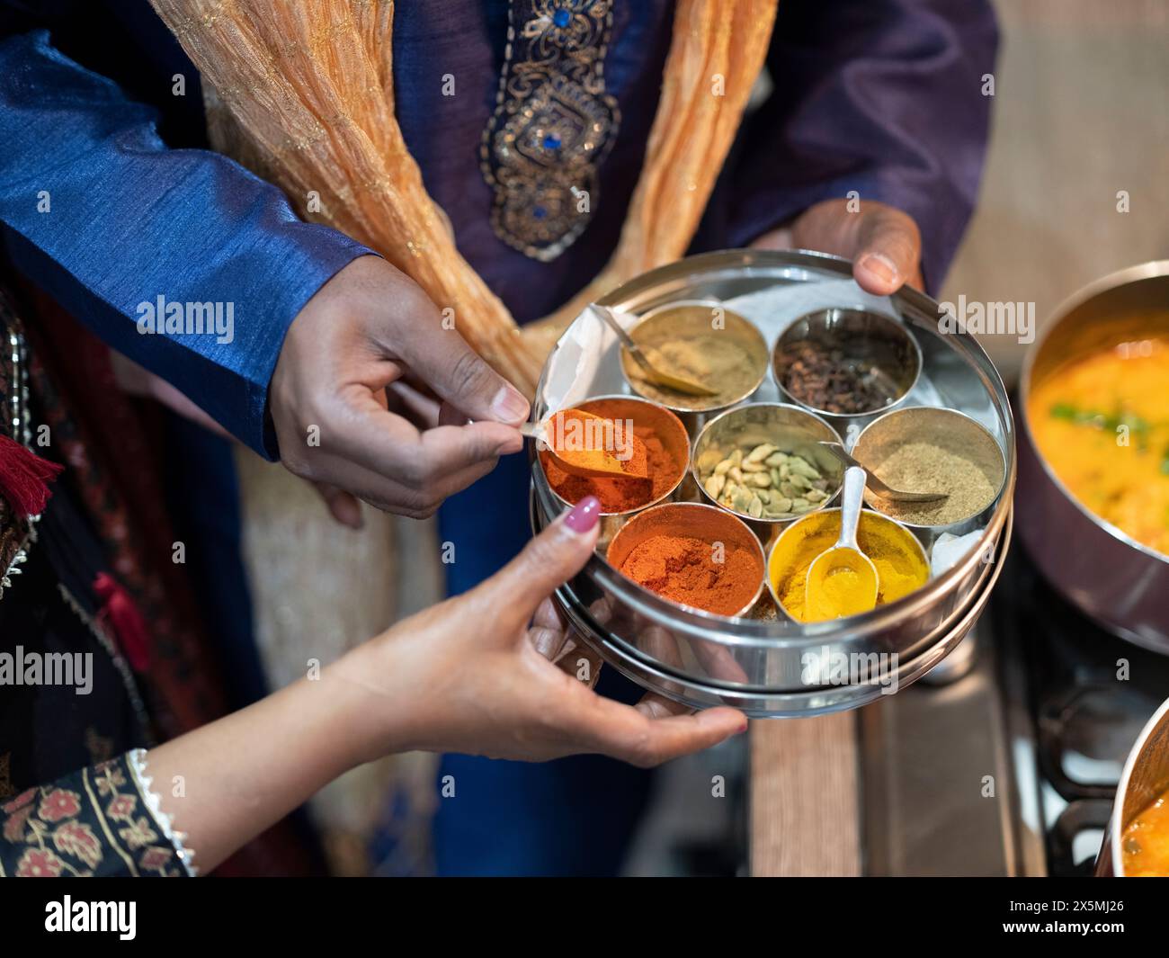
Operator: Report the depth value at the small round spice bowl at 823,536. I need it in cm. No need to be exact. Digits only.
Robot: 64
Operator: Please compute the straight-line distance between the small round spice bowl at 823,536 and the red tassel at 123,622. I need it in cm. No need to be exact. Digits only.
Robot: 34
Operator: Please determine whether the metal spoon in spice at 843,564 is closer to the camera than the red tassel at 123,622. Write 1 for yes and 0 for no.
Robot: 1
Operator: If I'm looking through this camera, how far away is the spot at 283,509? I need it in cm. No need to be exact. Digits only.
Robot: 82
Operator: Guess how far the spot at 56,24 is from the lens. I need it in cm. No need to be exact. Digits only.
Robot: 67
